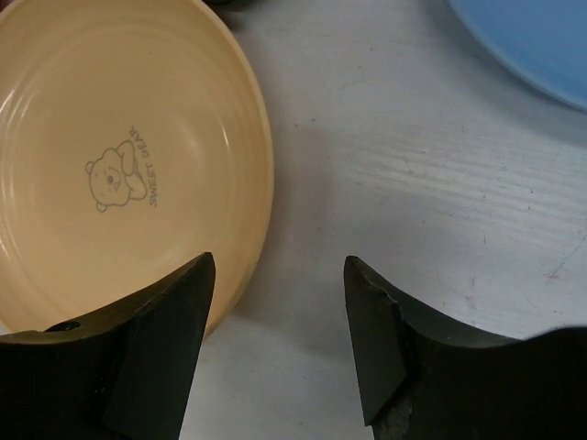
Query: How far is the surface at (165, 159) beyond the surface at (366, 203) as seen from the camera?
[1] 3.0 cm
[2] 5.9 cm
[3] 11.7 cm
Result: [1]
Query: the surface at (83, 32) vs the surface at (461, 71), which is further away
[1] the surface at (83, 32)
[2] the surface at (461, 71)
Result: [1]
Query: How much distance separates the camera from the surface at (253, 93)?
[1] 7.1 cm
[2] 15.3 cm
Result: [2]
Query: Judging from the image, how far is the surface at (551, 23) from the surface at (461, 71)?
[1] 3.4 cm
[2] 5.6 cm
Result: [1]
Query: In the actual world, the surface at (83, 32) is how far from the surface at (253, 93)?
[1] 35.4 cm
[2] 60.9 cm
[3] 12.0 cm
[4] 20.6 cm
Result: [3]
Query: At what distance from the camera does the surface at (551, 23) appear?
[1] 23.1 cm
[2] 13.8 cm
Result: [2]
